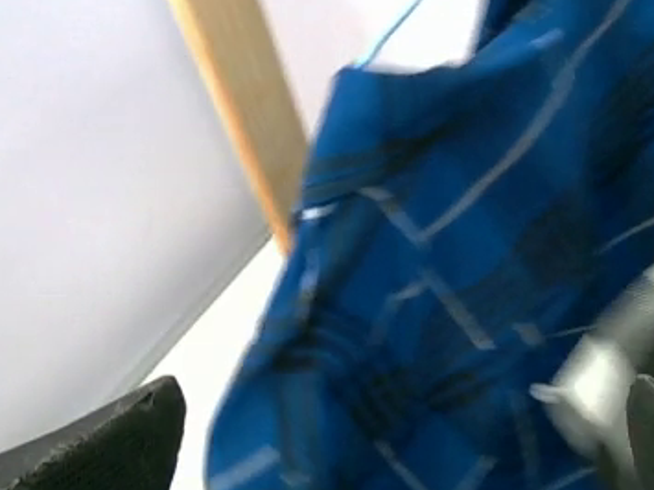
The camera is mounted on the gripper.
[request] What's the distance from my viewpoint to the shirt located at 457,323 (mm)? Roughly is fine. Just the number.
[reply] 347
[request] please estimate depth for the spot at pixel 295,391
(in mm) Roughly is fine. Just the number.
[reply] 290
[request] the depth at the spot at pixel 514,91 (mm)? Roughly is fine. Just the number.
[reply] 315
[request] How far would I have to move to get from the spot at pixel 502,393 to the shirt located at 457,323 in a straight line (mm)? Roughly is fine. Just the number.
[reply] 58
